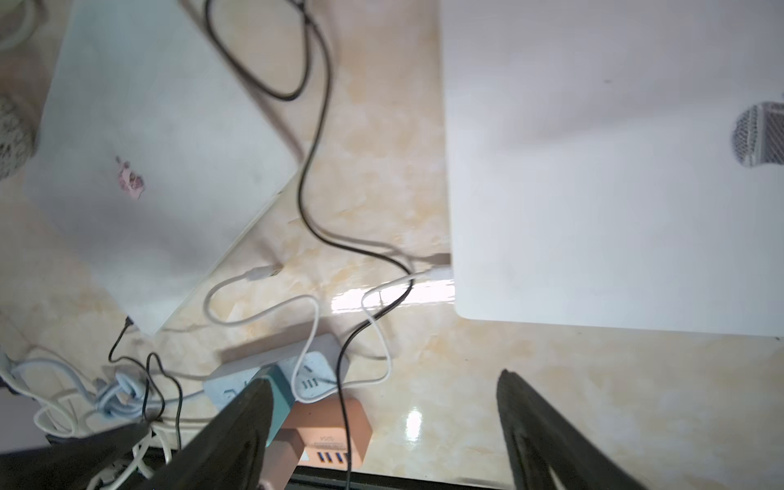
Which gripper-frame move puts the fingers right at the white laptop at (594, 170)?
right 12 centimeters, up 5 centimeters and forward 10 centimeters
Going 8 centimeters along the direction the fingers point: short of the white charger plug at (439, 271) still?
yes
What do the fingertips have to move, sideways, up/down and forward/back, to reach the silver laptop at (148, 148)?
left 21 centimeters, up 5 centimeters and forward 19 centimeters
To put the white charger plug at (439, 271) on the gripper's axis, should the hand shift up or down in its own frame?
down
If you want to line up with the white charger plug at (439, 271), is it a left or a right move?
right
